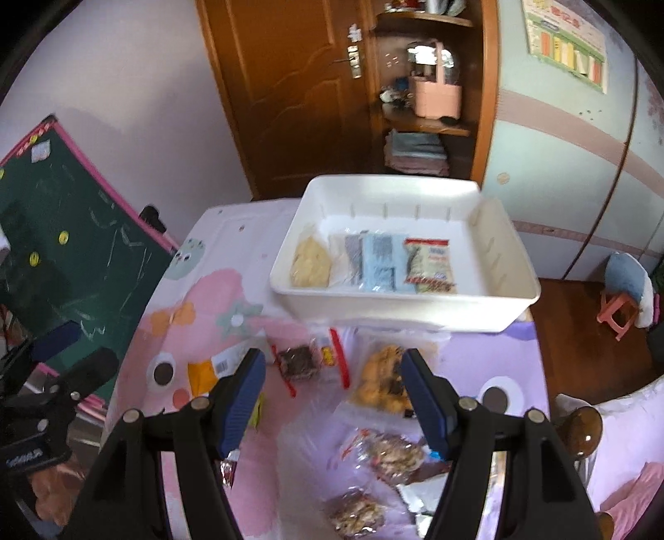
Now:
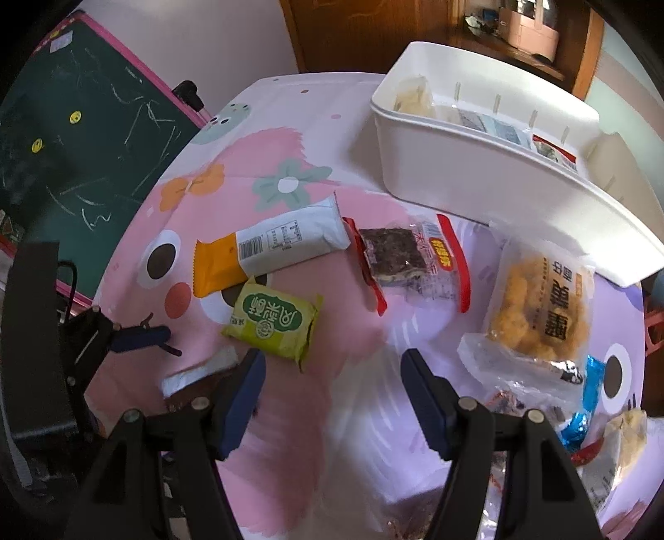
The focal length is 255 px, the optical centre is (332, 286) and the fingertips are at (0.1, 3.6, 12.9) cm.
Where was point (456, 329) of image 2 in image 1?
[338, 399]
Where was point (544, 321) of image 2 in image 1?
[388, 387]
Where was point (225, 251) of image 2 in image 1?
[207, 369]
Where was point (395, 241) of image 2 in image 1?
[299, 355]
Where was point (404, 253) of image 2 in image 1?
[304, 361]
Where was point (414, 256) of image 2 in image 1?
[310, 362]
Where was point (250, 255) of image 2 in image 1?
[221, 371]
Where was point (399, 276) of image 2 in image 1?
[302, 375]
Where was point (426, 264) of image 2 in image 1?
[317, 365]
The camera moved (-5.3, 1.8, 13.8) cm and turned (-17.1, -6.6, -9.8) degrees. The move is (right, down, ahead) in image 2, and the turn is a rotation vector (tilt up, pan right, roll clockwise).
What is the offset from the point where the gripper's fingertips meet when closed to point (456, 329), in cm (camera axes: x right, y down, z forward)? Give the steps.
Same point in image 1: (338, 399)
Lens distortion: too large to triangulate
Estimated depth ≈ 15.6 cm
Right of the camera ≈ 8.4 cm
Down from the camera ≈ 2.9 cm
Offset = (right, down, depth) − fingertips = (8.4, 2.9, 15.6) − (0.1, 3.6, 12.9) = (8.3, -0.7, 2.7) cm
Between the fingers? no
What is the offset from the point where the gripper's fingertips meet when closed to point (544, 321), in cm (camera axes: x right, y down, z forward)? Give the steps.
Same point in image 1: (388, 387)
Lens distortion: too large to triangulate
Estimated depth ≈ 11.1 cm
Right of the camera ≈ 12.5 cm
Down from the camera ≈ 2.1 cm
Offset = (right, down, depth) − fingertips = (12.5, 2.1, 11.1) − (0.1, 3.6, 12.9) = (12.4, -1.5, -1.8) cm
Between the fingers? no
